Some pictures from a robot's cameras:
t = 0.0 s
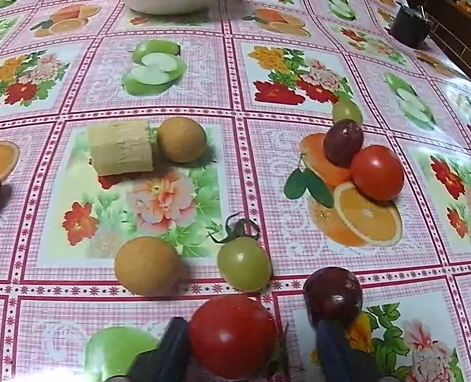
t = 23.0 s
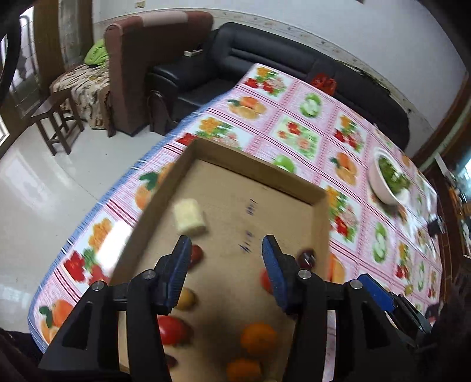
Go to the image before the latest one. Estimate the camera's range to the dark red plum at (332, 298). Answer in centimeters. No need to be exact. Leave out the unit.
12
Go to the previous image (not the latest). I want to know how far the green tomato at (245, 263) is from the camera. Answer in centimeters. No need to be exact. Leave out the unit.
13
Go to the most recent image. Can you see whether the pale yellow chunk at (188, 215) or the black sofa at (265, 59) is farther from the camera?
black sofa
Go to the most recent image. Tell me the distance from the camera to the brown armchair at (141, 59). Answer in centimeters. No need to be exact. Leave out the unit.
83
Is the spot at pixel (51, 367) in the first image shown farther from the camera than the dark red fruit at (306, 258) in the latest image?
No.
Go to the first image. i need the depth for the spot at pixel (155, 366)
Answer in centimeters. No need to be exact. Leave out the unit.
8
